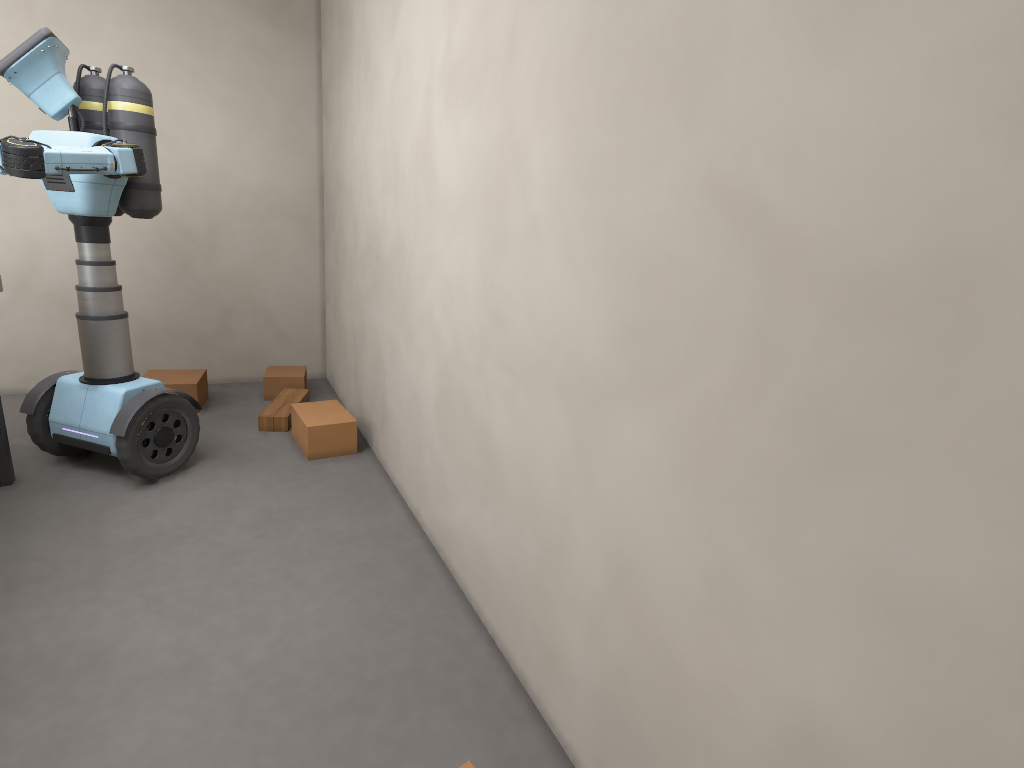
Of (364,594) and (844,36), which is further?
(364,594)

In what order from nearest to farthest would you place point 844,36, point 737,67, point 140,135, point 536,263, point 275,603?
1. point 844,36
2. point 737,67
3. point 536,263
4. point 275,603
5. point 140,135

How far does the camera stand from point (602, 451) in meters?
1.003

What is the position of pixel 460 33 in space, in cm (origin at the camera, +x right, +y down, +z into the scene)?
(-13.3, -90.9, 145.2)

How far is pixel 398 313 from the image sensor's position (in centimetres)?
211.7

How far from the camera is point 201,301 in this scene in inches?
129.29

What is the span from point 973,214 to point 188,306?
11.828 feet

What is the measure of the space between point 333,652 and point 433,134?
4.784 ft

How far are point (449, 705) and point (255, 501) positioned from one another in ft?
3.921

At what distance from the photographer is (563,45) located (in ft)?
3.404

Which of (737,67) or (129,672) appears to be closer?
(737,67)

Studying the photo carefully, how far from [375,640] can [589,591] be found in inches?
27.17

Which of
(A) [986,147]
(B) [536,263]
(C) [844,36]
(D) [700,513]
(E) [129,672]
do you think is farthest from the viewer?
(E) [129,672]

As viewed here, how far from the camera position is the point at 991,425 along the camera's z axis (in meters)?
0.488

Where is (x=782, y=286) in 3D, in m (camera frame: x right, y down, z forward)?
(0.320, -0.115, 0.662)

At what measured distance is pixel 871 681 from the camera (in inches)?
23.42

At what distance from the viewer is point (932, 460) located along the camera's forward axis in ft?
1.741

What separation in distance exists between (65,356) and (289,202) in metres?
1.480

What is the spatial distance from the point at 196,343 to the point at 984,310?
3.654 meters

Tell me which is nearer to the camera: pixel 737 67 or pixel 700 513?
pixel 737 67

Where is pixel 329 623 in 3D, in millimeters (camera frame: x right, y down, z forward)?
(-489, 642, 1502)

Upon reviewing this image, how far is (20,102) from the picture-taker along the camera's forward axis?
8.887 ft

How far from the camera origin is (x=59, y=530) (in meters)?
1.824
